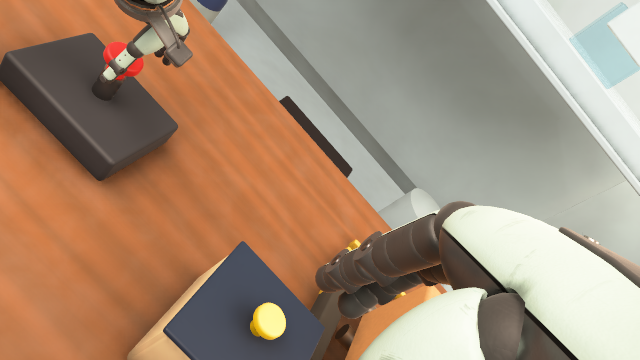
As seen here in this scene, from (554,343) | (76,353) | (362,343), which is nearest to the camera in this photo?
(554,343)

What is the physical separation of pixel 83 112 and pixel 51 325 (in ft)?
0.78

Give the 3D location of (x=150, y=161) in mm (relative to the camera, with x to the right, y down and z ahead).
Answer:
(-230, -25, 620)

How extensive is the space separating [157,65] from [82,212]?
305 millimetres

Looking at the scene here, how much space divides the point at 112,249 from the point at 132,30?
1.275ft

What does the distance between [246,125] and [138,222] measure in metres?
0.30

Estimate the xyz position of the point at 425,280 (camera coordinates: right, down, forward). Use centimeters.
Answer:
(3.8, 3.6, 16.3)

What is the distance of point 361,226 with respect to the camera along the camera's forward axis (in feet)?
2.91

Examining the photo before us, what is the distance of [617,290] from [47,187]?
0.56 m

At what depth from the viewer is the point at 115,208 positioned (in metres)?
0.55

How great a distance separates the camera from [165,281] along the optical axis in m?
0.54

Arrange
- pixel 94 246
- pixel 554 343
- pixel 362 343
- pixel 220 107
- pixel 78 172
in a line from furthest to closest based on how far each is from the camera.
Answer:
pixel 220 107
pixel 362 343
pixel 78 172
pixel 94 246
pixel 554 343

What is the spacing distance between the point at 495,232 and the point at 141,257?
0.52 m

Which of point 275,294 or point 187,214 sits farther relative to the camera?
point 187,214

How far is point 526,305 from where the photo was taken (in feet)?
0.23

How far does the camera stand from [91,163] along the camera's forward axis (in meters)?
0.54

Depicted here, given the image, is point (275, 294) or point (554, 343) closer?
point (554, 343)

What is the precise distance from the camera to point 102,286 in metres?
0.49

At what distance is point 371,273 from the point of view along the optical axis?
150mm

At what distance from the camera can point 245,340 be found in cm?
45.9

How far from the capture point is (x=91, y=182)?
0.54m

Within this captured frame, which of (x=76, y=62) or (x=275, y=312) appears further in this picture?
(x=76, y=62)

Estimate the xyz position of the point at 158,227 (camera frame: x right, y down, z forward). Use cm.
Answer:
(-20.3, 6.0, 57.5)
